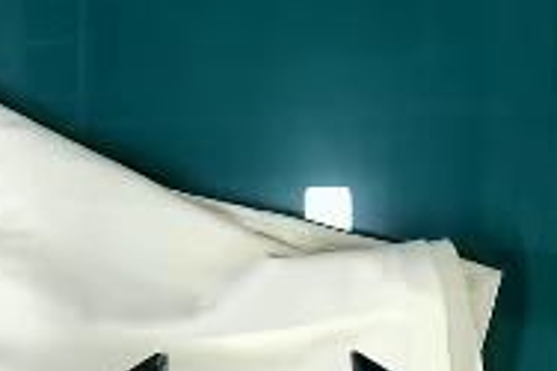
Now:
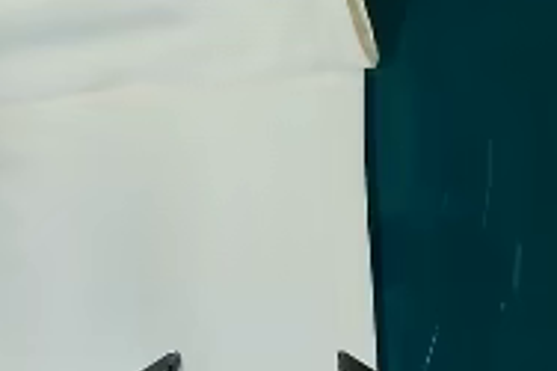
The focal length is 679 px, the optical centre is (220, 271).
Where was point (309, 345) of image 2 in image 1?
out of view
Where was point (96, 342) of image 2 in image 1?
out of view
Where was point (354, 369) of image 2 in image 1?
on the gripper
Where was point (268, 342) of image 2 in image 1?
out of view
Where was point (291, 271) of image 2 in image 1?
out of view
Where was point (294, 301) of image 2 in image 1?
out of view
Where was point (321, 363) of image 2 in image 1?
out of view
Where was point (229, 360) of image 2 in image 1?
out of view
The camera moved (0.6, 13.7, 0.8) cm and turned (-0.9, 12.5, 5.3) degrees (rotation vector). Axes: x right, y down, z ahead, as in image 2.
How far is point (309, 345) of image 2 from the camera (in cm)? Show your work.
In image 1: out of view, so can't triangulate
Depth ≈ 34.7 cm
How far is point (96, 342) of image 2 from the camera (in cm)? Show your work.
In image 1: out of view, so can't triangulate
Depth ≈ 38.3 cm
